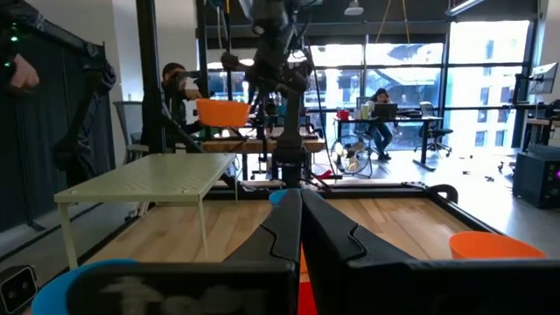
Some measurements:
1. Estimate the camera's range to the perforated plate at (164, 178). No need to be exact.
about 49 centimetres
2. Which way is the perforated plate from the gripper, left or right?
left
